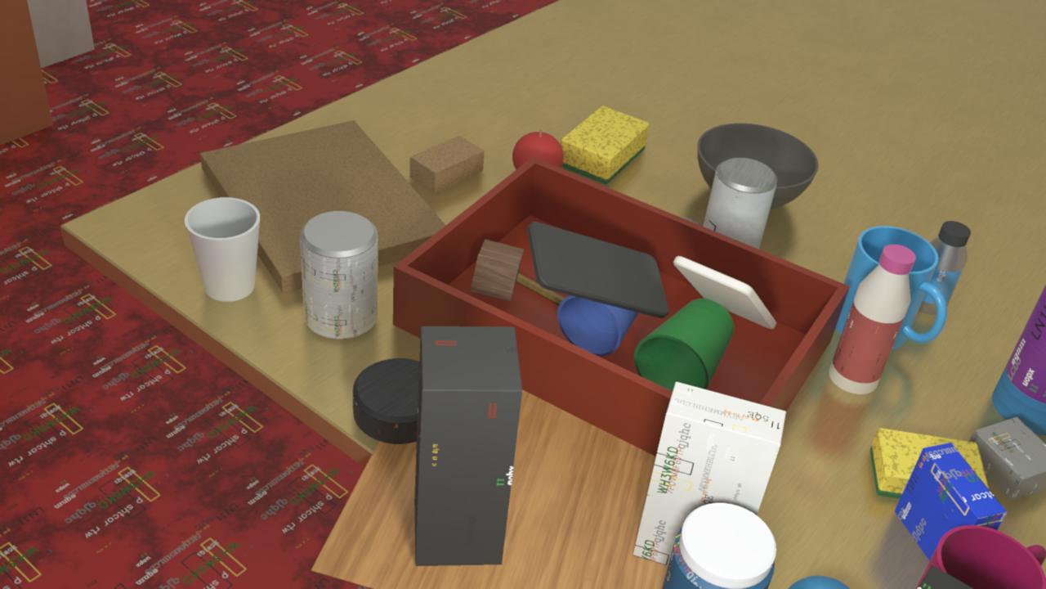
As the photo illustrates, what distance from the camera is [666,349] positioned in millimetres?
1103

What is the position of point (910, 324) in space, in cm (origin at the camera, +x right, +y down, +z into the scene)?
(40.6, 3.1, 115.8)

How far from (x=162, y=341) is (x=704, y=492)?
1.599 m

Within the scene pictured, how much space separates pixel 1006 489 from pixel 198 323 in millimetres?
788

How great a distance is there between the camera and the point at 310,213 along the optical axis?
122.9 cm

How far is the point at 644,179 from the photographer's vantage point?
138.5cm

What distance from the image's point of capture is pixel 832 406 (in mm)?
1094

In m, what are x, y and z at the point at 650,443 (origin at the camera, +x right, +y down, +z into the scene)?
(0.117, 0.137, 1.016)

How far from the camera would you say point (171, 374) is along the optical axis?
84.20 inches

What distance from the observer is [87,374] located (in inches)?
83.44

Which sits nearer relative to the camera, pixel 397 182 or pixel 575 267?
pixel 575 267

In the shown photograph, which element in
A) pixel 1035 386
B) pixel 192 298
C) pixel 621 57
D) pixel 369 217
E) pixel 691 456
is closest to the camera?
pixel 691 456

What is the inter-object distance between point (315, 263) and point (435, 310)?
0.410ft

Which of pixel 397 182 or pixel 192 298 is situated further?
pixel 397 182

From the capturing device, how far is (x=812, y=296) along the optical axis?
114.2 cm

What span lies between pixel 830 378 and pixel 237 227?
627 mm

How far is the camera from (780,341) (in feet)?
3.801

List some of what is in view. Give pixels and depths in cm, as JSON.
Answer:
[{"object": "bowl", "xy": [763, 149], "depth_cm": 140.4}, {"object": "cube", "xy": [497, 270], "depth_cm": 114.2}]
